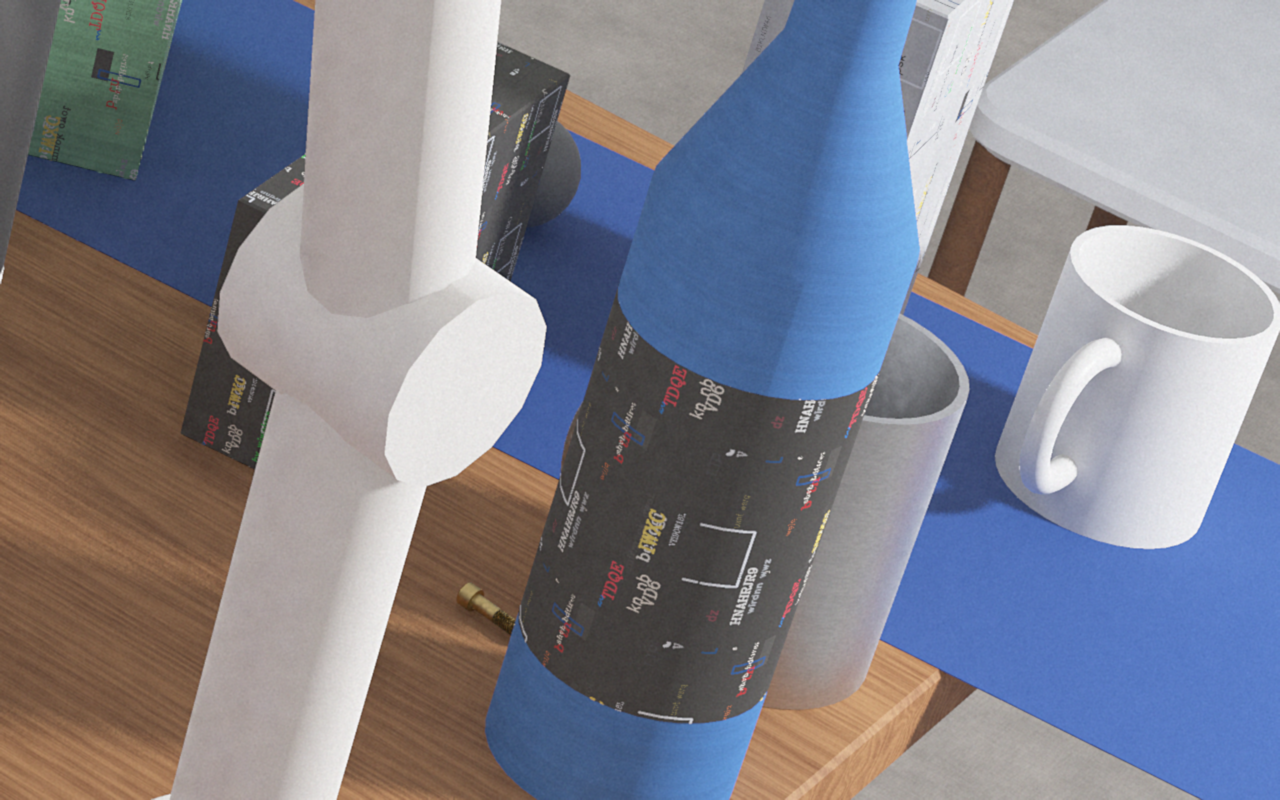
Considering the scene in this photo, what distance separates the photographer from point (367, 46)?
0.855 metres

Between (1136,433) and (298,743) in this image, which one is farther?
(1136,433)

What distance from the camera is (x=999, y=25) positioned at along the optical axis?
134.5cm

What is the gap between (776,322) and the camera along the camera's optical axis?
104.3 cm

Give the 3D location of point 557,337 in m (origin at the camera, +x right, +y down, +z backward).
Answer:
(-0.029, -0.022, -1.364)

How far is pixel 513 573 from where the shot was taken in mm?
1229

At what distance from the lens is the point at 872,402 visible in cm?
122.6

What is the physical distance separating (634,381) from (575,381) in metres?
0.273

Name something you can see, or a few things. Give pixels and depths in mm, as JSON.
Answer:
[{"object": "bolt", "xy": [484, 607], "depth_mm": 1198}]

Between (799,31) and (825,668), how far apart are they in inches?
9.67

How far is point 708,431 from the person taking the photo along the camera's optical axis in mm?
1061

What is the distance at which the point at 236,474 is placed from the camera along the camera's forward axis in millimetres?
1234

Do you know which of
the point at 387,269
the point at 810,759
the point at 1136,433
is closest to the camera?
the point at 387,269

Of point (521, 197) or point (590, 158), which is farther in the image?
point (590, 158)

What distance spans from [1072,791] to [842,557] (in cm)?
162.2

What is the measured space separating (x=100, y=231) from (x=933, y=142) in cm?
28.5

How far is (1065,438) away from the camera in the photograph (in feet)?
4.379

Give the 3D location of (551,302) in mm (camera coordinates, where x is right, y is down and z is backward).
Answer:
(-31, -34, -1384)
